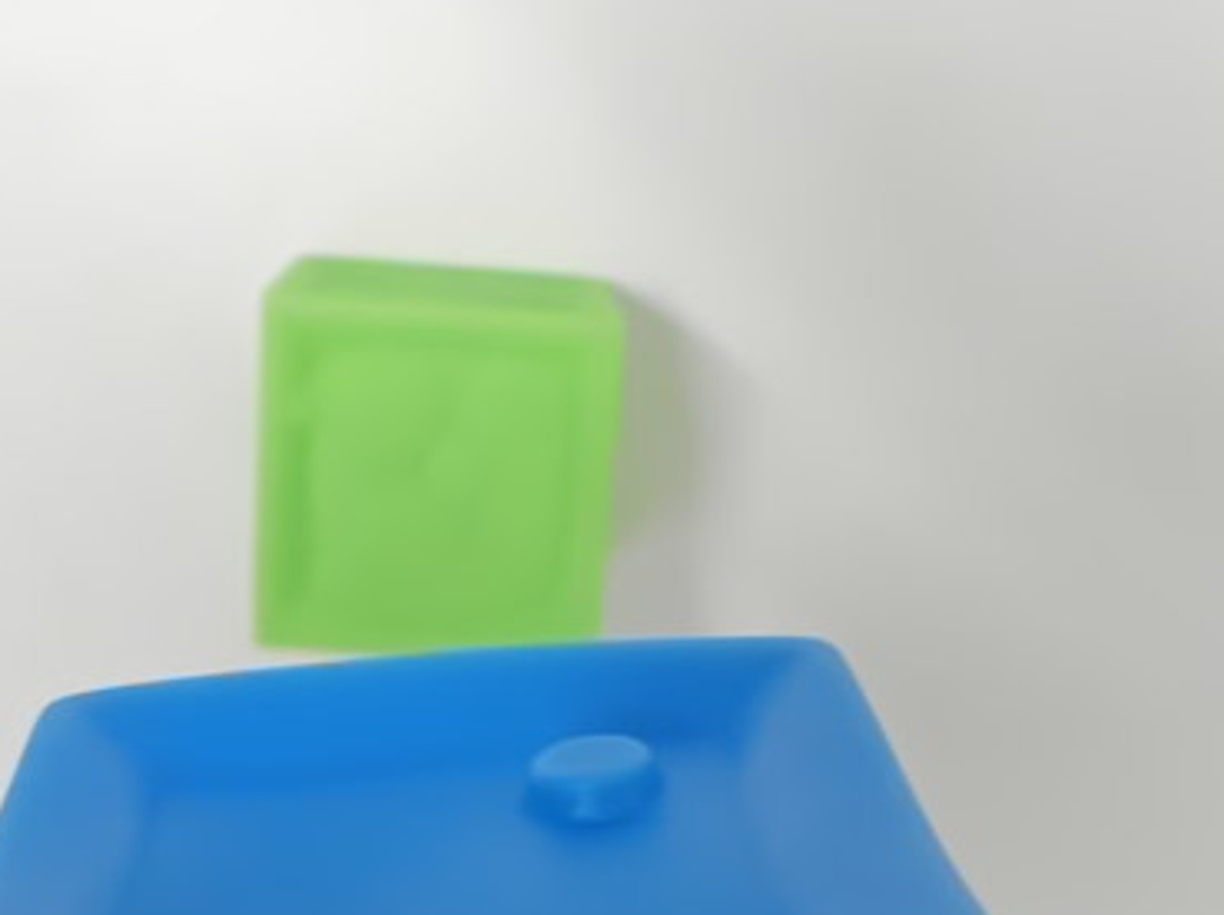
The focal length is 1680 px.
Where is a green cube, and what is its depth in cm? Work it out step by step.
Pixel: (442, 406)
Edges: (264, 451), (612, 462)
Span in pixels = √((612 - 264)² + (462 - 451)²) = 348 px
Real span ≈ 5.2 cm
Distance = focal length · real span / span in pixels = 1680 · 5.2 / 348 = 25.1 cm
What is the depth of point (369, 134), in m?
0.285
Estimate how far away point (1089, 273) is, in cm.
29.2
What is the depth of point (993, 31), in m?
0.281
